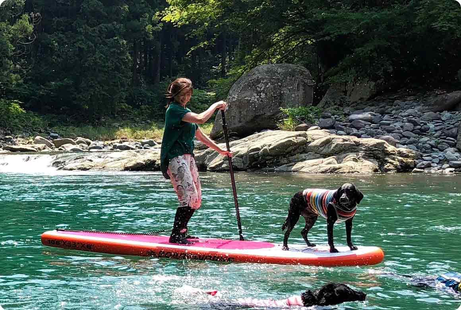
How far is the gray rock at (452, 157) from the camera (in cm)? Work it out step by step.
Endpoints: (444, 155), (458, 154)
True size: about 38.4 cm
Size in pixels = sqrt((458 - 444)^2 + (155 - 154)^2) = 14 px
Focal length: about 580 px
Distance = focal length * true size / size in pixels = 580 * 38.4 / 14 = 1590.9 cm
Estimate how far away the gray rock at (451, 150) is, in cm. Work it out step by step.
Endpoints: (443, 150), (458, 151)
True size: about 39.1 cm
Size in pixels = sqrt((458 - 443)^2 + (151 - 150)^2) = 15 px
Distance = focal length * true size / size in pixels = 580 * 39.1 / 15 = 1511.9 cm
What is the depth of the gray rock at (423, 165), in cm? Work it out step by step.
Endpoints: (416, 165), (431, 165)
True size: about 37.6 cm
Size in pixels = 431 - 416 = 15 px
Distance = focal length * true size / size in pixels = 580 * 37.6 / 15 = 1453.9 cm
